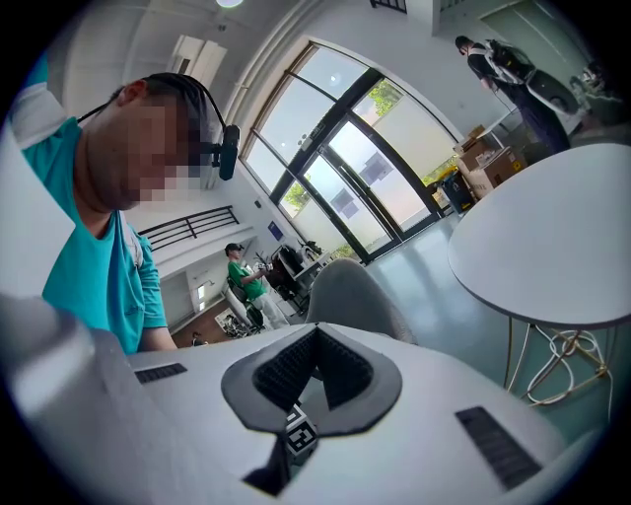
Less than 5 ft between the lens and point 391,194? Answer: no
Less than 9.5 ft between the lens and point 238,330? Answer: no
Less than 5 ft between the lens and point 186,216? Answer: no
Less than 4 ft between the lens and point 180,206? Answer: no
